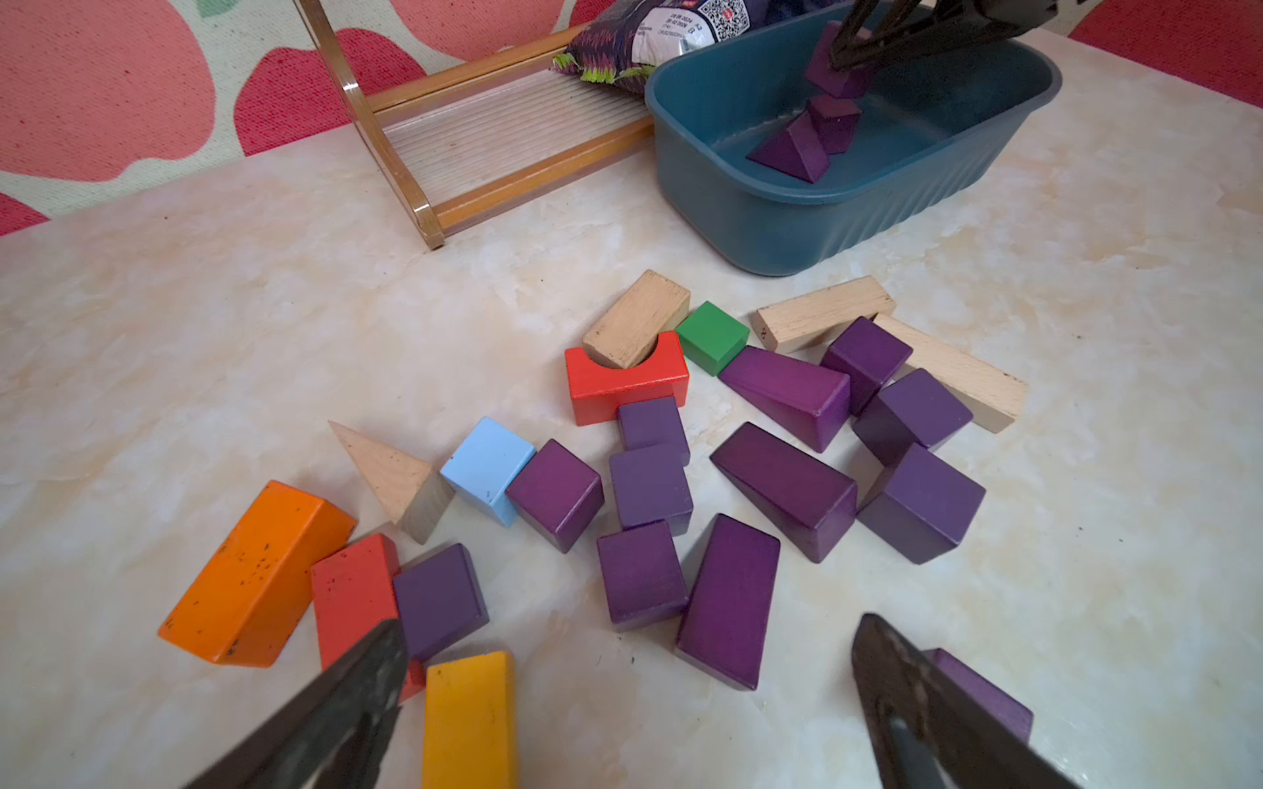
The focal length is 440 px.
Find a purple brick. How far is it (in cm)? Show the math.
Position in the image: (800, 491)
Edges: (762, 512), (815, 459)
Apparent size = sqrt((815 - 762)^2 + (512 - 459)^2) = 75 px
Physical size: about 3.2 cm
Depth = focal length * physical size / apparent size = 440 * 3.2 / 75 = 18.8 cm
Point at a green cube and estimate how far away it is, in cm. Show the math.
Position in the image: (712, 333)
Edges: (689, 316), (733, 357)
Apparent size = sqrt((733 - 689)^2 + (357 - 316)^2) = 60 px
Physical size: about 3.3 cm
Depth = focal length * physical size / apparent size = 440 * 3.3 / 60 = 24.2 cm
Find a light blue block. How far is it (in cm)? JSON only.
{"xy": [489, 458], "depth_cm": 19.0}
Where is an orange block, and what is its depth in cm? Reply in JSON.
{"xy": [234, 617], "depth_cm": 16.1}
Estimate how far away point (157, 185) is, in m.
0.385
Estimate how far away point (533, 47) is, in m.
0.416
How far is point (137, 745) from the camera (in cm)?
16.6
